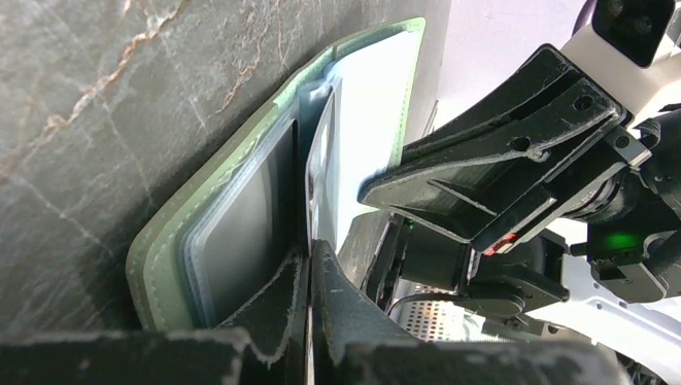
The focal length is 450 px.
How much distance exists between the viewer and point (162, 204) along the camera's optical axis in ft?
0.274

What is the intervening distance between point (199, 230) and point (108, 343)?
54 millimetres

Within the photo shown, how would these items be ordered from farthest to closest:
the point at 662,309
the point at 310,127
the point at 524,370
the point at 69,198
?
the point at 662,309
the point at 310,127
the point at 69,198
the point at 524,370

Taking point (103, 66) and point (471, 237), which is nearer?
point (103, 66)

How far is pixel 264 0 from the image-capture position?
0.105m

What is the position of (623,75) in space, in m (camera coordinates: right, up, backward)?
(0.132, 0.054, -0.214)

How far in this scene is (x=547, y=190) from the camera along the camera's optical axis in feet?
0.755

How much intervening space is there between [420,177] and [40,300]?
177 mm

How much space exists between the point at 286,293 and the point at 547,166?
0.174m

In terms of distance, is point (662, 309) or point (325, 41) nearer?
point (325, 41)

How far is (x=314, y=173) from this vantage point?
0.139 m

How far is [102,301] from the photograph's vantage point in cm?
7.3

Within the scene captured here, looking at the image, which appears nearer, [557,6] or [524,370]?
[524,370]

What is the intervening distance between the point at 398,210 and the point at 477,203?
42 mm

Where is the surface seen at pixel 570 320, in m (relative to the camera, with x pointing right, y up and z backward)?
(0.207, -0.116, -0.411)

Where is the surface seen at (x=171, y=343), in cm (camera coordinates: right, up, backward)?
(-1.3, -1.1, -3.3)

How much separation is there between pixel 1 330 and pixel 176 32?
5.4 cm

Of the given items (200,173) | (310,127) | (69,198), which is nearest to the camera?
(69,198)

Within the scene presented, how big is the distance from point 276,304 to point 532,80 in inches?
7.51

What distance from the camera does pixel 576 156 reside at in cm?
22.1

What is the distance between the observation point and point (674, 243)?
0.936 ft

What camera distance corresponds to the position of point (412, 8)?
302mm

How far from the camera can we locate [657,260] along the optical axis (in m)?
0.291
